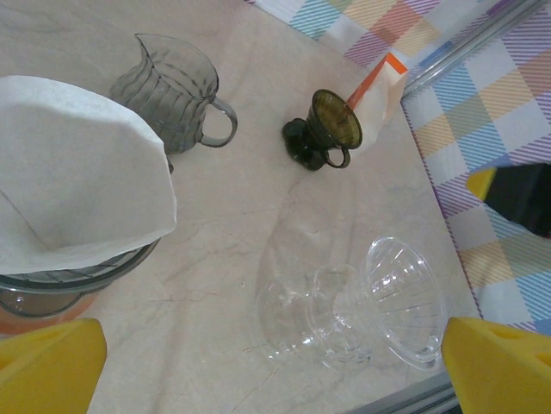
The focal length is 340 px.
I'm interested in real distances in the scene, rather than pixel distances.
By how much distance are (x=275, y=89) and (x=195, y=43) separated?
0.498ft

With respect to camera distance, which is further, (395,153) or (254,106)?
(395,153)

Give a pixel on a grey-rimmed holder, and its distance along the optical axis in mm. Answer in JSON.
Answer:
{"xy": [77, 280], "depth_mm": 149}

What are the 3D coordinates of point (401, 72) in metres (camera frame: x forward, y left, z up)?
(0.640, -0.250, 0.258)

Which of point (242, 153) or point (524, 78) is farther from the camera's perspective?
point (524, 78)

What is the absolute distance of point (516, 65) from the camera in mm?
761

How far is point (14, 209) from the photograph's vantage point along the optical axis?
17.8cm

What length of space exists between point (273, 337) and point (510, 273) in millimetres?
616

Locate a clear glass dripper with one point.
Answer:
(362, 302)

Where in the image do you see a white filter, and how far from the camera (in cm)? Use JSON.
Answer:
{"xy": [73, 172], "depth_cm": 18.6}

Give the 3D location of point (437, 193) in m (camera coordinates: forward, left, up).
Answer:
(0.871, -0.434, 0.038)

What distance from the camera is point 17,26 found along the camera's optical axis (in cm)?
35.0

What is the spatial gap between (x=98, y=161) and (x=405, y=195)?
2.163 ft

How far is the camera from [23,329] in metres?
0.252

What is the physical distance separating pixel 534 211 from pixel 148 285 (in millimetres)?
365

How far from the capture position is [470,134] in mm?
824

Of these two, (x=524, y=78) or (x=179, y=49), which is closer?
(x=179, y=49)

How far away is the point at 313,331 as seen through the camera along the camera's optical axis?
1.366ft

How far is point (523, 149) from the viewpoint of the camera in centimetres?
73.2

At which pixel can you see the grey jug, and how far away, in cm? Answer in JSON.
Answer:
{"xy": [172, 90], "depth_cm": 32.4}

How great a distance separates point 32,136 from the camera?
0.167 metres
